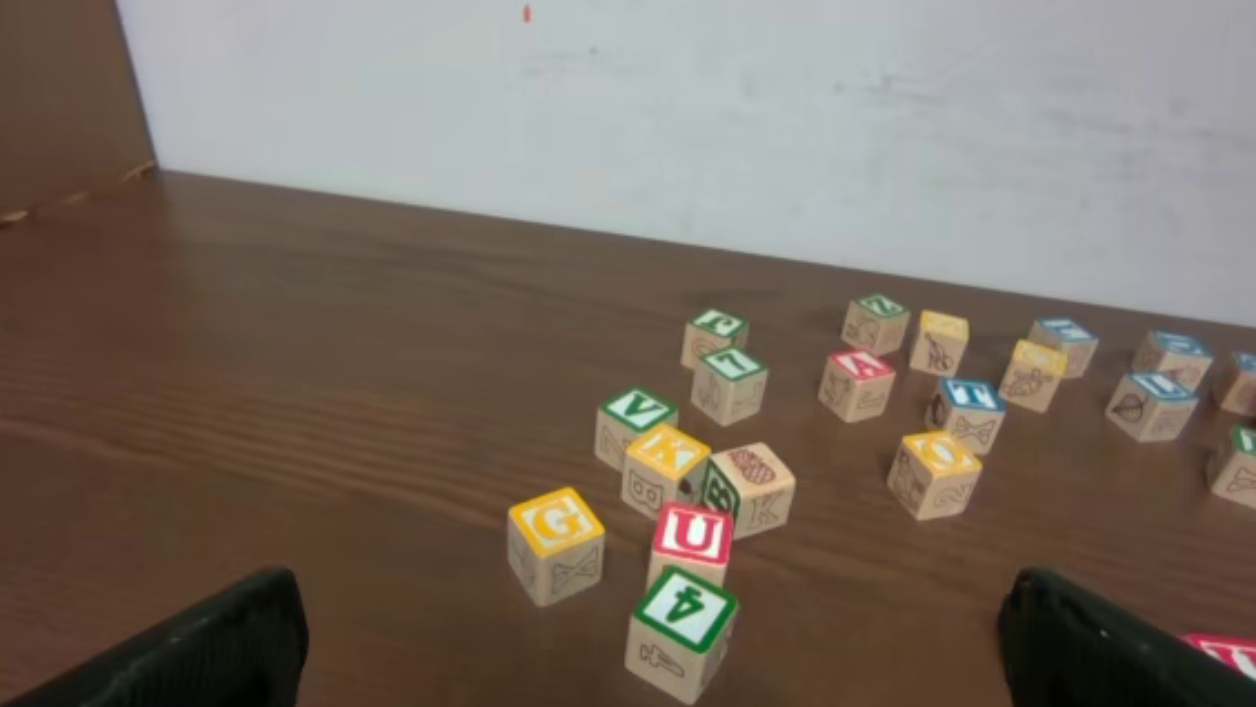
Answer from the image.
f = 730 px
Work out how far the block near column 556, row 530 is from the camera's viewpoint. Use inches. 11.3in from the camera.
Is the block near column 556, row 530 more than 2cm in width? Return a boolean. true
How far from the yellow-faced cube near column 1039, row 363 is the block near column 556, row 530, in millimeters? Roughly 320mm in a straight line.
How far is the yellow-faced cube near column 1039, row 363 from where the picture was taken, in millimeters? It's about 438mm away.
